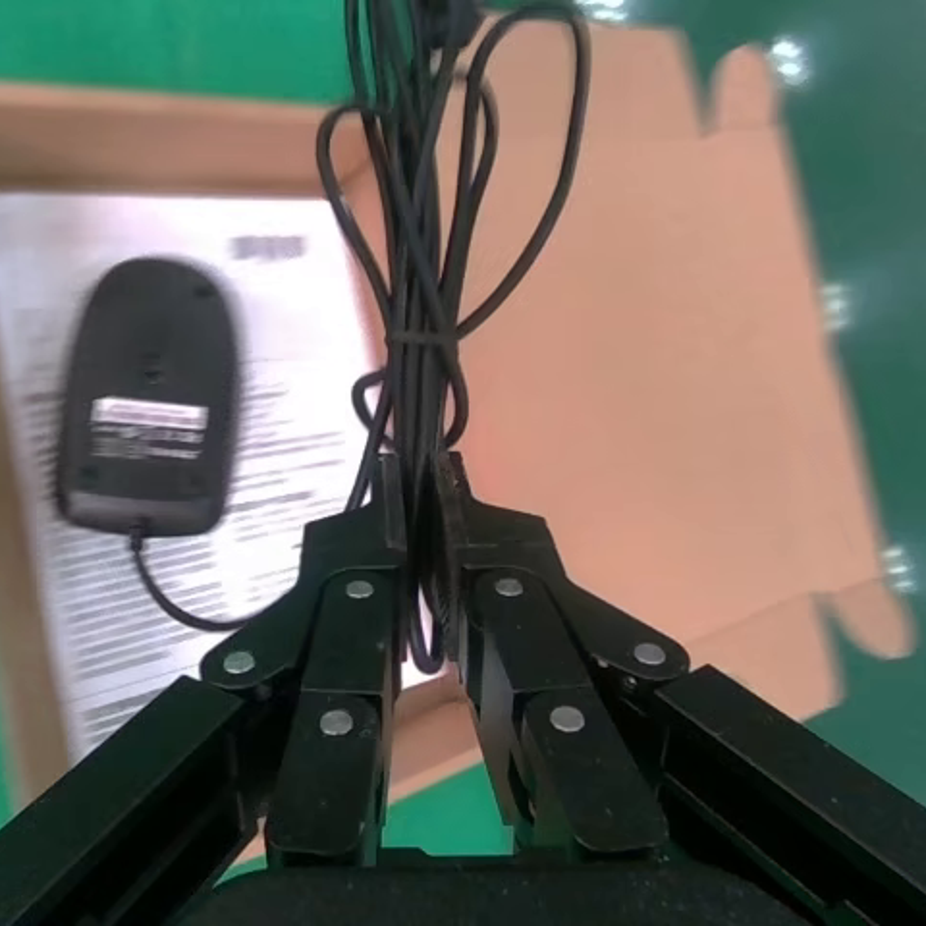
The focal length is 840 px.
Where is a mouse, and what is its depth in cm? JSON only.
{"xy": [153, 365], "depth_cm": 29.0}
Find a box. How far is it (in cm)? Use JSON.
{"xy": [658, 433], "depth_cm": 36.0}
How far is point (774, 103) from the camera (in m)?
0.418
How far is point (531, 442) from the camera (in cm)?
33.3
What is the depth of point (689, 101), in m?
0.395
